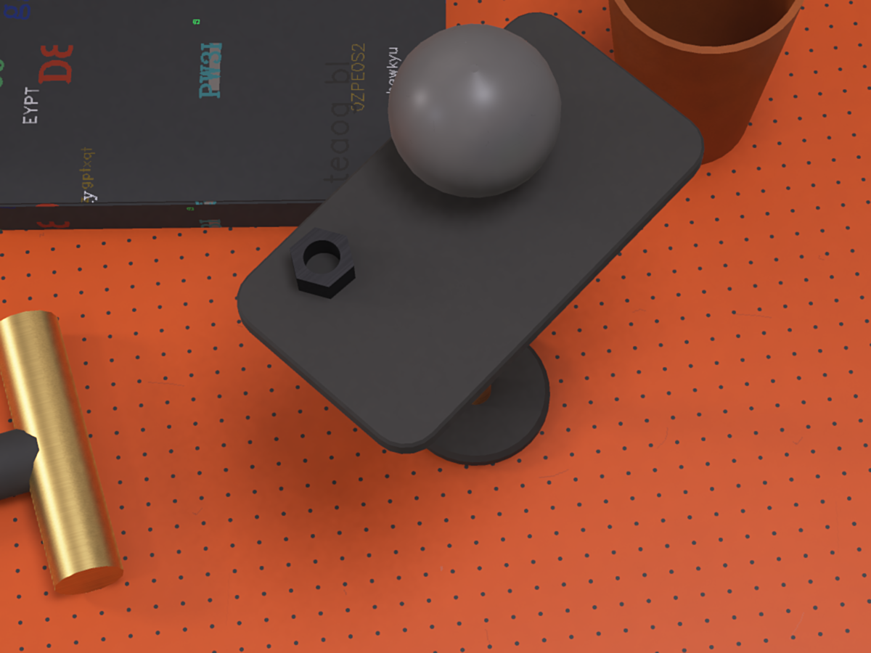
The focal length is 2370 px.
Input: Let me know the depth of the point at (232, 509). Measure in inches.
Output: about 36.4 in
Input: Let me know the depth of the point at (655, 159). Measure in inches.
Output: about 31.4 in
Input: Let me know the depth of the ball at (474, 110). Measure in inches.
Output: about 29.4 in
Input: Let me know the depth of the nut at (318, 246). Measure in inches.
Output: about 30.8 in
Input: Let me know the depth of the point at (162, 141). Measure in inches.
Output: about 37.9 in
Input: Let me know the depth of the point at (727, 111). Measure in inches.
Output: about 36.5 in
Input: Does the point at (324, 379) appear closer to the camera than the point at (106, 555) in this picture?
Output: yes
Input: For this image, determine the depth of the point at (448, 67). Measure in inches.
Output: about 29.5 in
